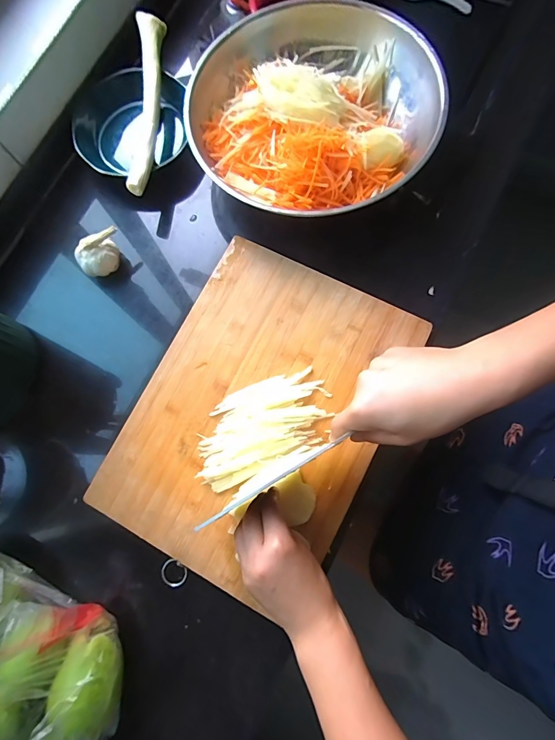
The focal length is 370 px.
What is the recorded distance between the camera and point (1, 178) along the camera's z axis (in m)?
0.507

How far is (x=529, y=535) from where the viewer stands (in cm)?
38.5

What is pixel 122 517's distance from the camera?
1.344 ft

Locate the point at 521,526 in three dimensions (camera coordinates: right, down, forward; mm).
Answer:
(268, 173, 405)

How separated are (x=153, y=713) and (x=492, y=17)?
5.622 feet

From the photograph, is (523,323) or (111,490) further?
(111,490)

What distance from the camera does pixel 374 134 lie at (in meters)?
0.482

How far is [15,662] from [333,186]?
23.56 inches

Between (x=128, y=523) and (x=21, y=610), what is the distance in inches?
4.61

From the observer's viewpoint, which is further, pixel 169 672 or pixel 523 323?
pixel 169 672

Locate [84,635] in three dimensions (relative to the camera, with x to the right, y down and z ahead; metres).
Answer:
(-0.193, 0.266, 0.353)

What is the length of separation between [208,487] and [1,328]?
0.995 ft

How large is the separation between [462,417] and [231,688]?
1054 millimetres

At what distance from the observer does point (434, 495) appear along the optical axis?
53.7 cm

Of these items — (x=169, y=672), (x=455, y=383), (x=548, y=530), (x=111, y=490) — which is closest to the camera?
(x=455, y=383)

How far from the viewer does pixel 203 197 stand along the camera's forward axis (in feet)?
1.715

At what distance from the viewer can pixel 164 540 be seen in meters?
0.399

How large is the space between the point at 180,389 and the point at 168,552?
184mm

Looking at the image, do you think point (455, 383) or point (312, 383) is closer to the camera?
point (455, 383)

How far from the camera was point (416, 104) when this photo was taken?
1.631ft

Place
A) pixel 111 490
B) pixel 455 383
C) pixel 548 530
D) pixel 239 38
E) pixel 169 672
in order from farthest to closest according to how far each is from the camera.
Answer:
pixel 169 672 → pixel 239 38 → pixel 111 490 → pixel 548 530 → pixel 455 383

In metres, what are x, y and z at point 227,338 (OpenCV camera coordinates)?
(-0.061, -0.037, 0.455)

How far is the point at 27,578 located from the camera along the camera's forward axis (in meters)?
0.383
